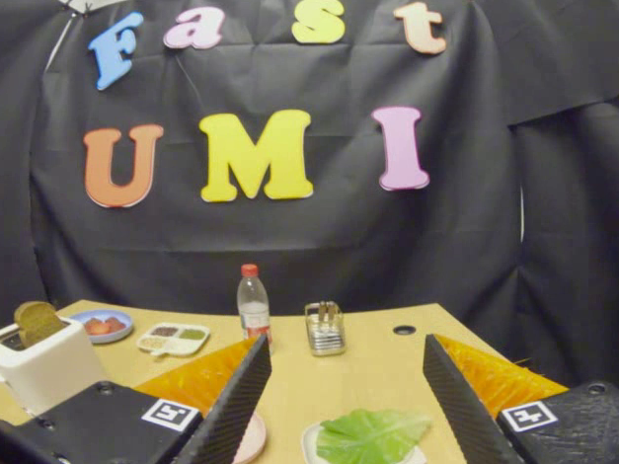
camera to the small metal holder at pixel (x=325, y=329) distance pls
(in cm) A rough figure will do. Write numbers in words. sixty-one centimetres
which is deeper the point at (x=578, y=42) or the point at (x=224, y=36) the point at (x=224, y=36)
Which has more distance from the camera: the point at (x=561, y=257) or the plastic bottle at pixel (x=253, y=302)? the point at (x=561, y=257)
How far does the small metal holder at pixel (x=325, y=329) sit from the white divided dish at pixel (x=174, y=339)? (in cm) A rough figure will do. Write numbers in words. thirty-six centimetres
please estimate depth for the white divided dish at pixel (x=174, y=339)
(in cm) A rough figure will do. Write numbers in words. sixty-six centimetres
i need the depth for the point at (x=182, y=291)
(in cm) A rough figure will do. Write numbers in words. ninety-five centimetres
